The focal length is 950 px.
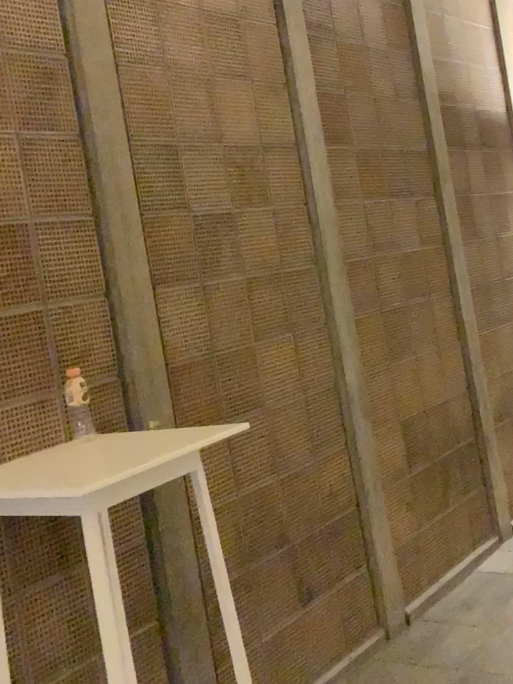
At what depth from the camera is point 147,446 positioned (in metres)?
2.48

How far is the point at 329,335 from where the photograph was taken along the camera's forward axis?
3.95 meters

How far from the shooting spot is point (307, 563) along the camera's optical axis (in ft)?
12.1

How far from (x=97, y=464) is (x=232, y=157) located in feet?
5.16

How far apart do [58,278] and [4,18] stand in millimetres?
776

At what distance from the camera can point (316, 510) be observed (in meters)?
3.76

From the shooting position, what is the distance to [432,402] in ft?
15.3

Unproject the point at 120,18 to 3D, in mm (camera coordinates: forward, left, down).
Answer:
(3131, 459, -1090)

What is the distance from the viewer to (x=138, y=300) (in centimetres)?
305

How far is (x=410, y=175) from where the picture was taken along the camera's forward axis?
472 cm

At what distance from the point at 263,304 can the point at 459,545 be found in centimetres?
185

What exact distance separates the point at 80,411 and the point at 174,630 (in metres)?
0.76

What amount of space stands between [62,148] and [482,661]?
2.41 meters

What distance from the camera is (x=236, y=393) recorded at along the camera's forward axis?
3.45 metres

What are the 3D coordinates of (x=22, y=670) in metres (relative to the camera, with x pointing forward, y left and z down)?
(2.62, 0.63, 0.87)

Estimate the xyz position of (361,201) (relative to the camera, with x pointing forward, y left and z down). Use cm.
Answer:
(428, -48, -63)

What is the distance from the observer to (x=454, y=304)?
4.93 meters
